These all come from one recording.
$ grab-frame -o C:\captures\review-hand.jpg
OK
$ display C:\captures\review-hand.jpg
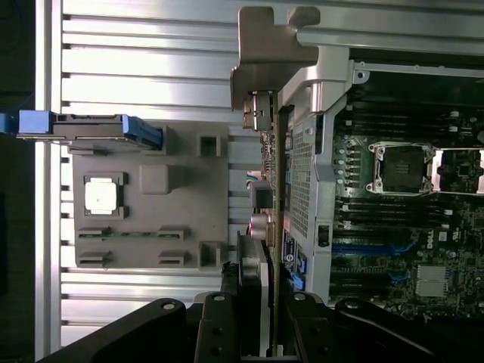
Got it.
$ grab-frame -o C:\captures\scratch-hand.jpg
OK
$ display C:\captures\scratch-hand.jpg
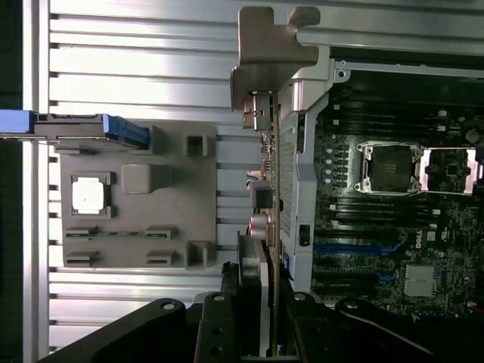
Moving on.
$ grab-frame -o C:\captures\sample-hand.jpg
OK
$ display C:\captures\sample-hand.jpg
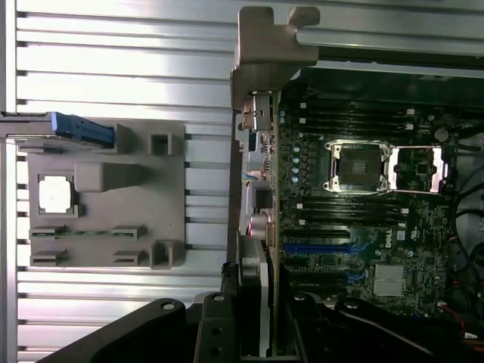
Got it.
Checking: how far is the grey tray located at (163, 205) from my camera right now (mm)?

About 423 mm from the camera.

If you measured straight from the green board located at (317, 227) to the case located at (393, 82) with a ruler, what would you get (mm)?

I get 205 mm.

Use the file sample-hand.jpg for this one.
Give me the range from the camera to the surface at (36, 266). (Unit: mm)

The surface at (36, 266) sits about 399 mm away.

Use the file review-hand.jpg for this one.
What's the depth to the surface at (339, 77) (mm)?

260 mm, roughly.

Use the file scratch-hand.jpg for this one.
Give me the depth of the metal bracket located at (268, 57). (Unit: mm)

It's roughly 104 mm from the lens.

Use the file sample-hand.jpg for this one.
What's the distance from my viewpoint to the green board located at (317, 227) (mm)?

Roughly 415 mm.

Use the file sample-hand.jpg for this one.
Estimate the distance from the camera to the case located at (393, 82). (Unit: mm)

Its depth is about 304 mm.

